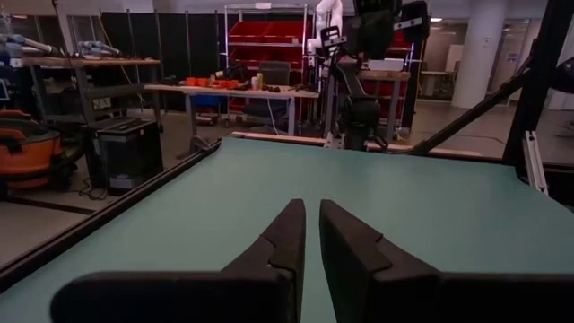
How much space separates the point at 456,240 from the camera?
409mm

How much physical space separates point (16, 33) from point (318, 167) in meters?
3.98

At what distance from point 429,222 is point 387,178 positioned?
169 mm

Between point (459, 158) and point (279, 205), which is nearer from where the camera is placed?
point (279, 205)

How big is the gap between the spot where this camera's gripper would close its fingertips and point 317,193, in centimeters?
43.4

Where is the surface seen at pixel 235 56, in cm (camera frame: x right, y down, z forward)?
(-77.4, -155.2, 420.1)

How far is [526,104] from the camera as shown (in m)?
0.64

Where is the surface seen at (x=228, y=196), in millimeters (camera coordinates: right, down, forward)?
(-110, 58, 527)

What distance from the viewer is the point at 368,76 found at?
263.2 cm

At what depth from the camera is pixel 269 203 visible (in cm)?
50.3

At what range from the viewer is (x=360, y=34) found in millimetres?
482

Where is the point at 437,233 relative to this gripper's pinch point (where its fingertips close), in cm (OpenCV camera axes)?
(20.8, 8.3, 31.5)

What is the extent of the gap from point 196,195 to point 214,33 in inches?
167.25

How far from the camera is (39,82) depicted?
3.08m

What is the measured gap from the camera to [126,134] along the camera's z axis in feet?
7.13

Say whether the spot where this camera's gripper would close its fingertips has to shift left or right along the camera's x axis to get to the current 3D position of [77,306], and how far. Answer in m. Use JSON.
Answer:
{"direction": "left", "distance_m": 0.036}

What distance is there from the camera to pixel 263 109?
3.51 m

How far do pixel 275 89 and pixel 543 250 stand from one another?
2.78 metres

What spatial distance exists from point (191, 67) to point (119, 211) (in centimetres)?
436.4

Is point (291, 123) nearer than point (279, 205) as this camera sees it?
No

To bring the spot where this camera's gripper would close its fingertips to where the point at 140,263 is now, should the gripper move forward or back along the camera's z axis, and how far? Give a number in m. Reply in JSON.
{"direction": "forward", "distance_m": 0.244}

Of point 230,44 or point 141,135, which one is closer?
point 141,135

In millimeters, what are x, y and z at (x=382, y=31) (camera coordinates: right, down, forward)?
(157, -222, 485)

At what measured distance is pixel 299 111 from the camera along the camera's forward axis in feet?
10.13

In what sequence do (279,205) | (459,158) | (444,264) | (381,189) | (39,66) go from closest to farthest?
(444,264), (279,205), (381,189), (459,158), (39,66)

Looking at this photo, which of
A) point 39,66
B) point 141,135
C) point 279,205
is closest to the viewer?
point 279,205

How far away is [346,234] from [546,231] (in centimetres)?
53.1
